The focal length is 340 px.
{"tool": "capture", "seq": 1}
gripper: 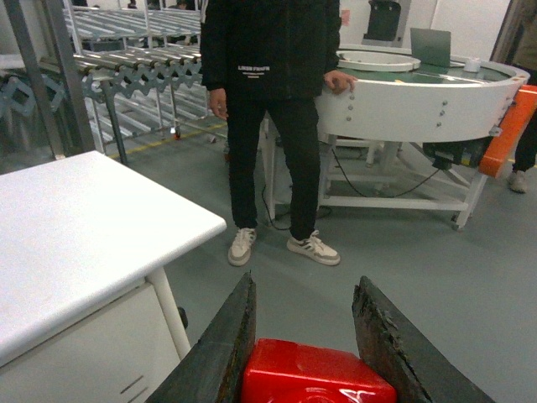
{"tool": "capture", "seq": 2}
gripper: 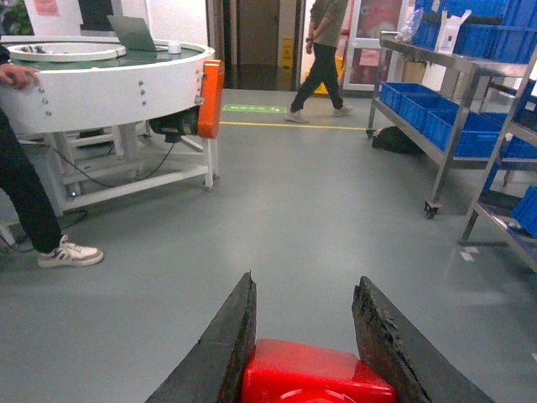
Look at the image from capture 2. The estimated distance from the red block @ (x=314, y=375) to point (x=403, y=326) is two centimetres.
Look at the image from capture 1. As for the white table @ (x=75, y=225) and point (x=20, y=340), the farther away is the white table @ (x=75, y=225).
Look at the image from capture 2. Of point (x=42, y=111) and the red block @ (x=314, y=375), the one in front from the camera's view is the red block @ (x=314, y=375).
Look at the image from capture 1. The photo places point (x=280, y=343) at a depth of nine centimetres.
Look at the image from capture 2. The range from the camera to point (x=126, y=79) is one hundred forty-eight centimetres.
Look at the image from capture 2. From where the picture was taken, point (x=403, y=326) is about eight centimetres away.
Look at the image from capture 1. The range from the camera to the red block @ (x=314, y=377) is seven centimetres.
